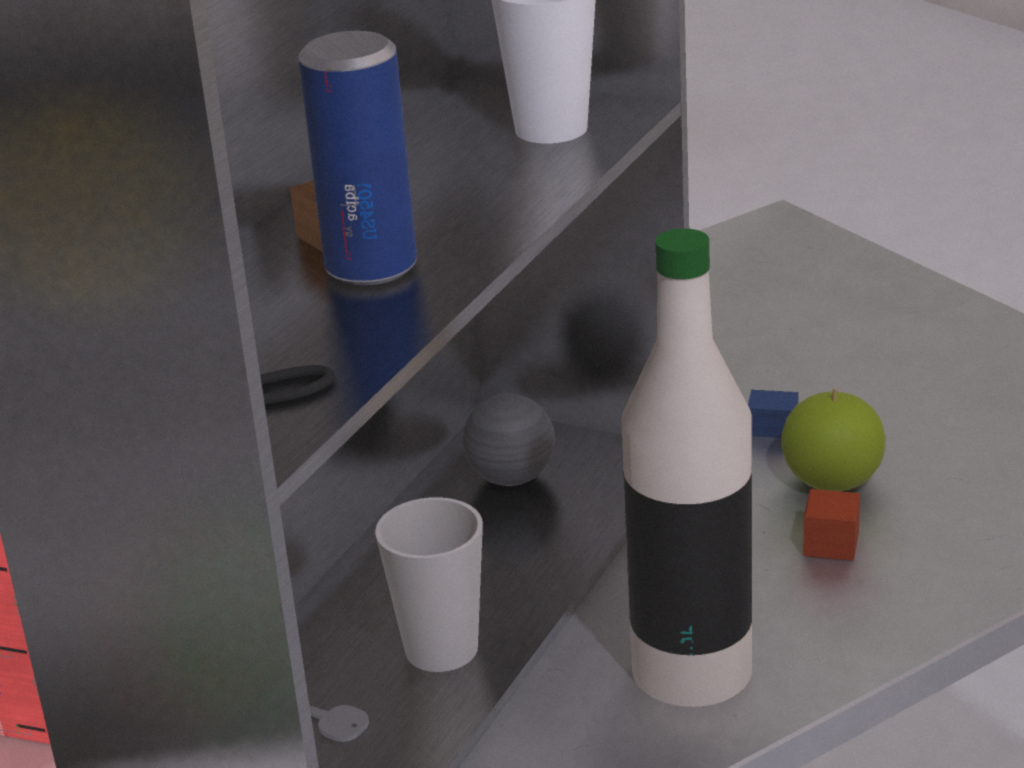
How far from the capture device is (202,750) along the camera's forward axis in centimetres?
101.0

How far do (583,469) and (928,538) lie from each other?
25.4cm

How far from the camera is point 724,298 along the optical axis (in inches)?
65.01

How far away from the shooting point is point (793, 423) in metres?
1.363

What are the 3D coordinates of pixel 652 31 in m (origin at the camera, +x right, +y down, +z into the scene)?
(0.093, -0.234, 1.276)

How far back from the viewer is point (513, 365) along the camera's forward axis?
146.5 centimetres

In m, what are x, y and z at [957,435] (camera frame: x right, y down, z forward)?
(0.333, 0.039, 1.437)

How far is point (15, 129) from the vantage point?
0.855 m

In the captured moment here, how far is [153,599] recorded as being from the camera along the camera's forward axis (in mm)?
968

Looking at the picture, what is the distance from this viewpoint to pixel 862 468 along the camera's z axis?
135.0 cm

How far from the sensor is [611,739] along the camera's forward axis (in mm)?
1165

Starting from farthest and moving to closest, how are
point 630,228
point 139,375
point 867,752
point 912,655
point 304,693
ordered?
point 867,752 > point 630,228 > point 912,655 > point 304,693 > point 139,375

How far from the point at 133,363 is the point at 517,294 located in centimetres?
57.1

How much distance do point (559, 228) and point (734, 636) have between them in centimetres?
27.0

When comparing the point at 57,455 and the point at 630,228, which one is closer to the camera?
the point at 57,455

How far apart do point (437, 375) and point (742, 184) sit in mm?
2795

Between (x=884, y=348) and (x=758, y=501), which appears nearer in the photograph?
(x=758, y=501)
